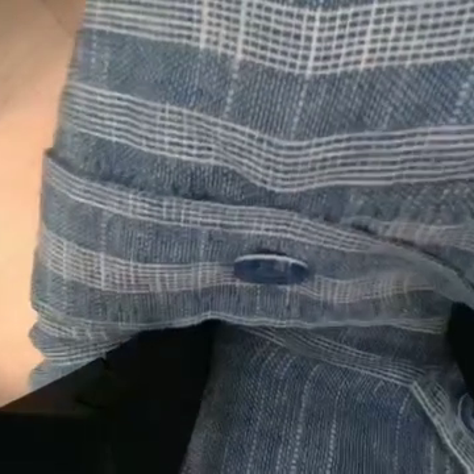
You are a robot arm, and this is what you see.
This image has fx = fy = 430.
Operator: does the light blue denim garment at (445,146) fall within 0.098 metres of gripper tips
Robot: Yep.
